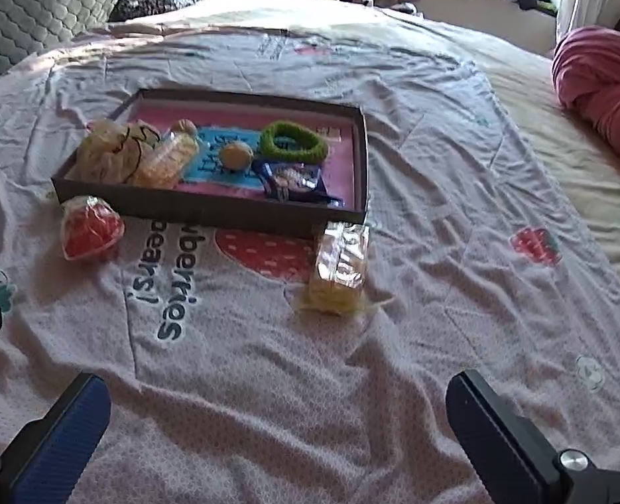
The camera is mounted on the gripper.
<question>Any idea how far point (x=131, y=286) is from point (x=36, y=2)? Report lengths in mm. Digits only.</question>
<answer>976</answer>
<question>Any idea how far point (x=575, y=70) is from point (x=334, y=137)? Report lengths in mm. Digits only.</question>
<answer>658</answer>
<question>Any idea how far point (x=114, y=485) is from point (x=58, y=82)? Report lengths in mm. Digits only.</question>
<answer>684</answer>
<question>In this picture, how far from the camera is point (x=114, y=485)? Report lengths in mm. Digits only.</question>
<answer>171</answer>
